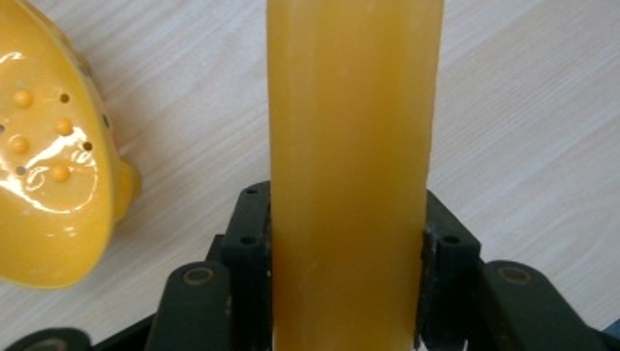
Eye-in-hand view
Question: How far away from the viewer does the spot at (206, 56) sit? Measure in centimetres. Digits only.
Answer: 20.4

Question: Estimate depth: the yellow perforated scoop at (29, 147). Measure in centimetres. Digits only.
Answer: 17.4

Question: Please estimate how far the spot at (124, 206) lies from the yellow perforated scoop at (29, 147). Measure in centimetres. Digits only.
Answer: 5.3

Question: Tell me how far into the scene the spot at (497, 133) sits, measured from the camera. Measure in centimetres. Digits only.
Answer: 23.0

